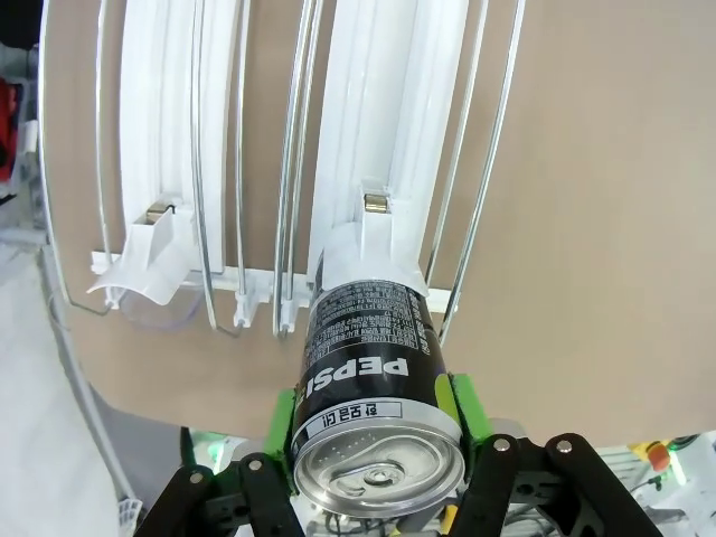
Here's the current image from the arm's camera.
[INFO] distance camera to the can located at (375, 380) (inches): 4.6
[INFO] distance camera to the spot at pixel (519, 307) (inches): 10.6
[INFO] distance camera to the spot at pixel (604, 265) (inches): 10.0
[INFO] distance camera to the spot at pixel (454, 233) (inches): 9.4
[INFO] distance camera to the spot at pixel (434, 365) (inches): 5.2
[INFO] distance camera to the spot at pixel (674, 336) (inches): 11.5
